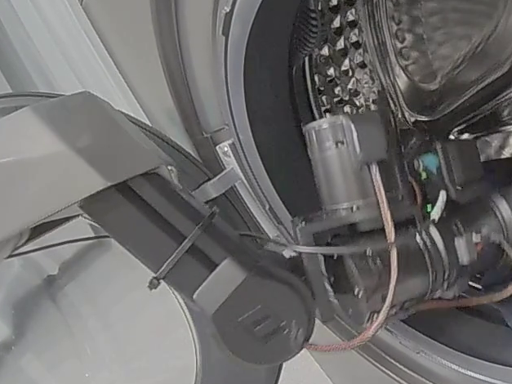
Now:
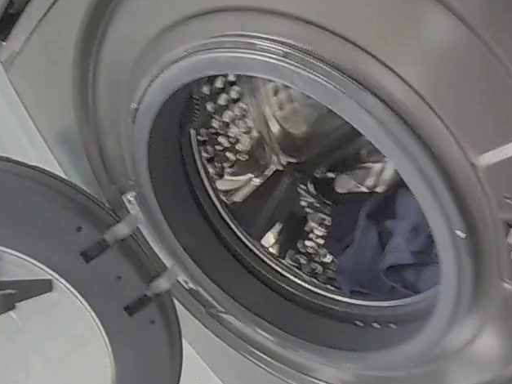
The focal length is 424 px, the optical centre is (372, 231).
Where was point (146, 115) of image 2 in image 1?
[243, 19]
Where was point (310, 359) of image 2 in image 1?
[451, 370]
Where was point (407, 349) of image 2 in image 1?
out of view
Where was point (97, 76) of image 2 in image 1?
out of view
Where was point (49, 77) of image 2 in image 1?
out of view
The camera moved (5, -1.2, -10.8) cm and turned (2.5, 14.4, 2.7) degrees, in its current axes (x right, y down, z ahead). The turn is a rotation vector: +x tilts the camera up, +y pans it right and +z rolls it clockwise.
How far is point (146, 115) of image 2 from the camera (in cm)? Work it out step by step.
In image 1: (243, 19)
Lens distortion: too large to triangulate
Depth ~ 30.9 cm
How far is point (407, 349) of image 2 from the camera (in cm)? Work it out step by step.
In image 1: out of view, so can't triangulate
Depth ~ 35.7 cm
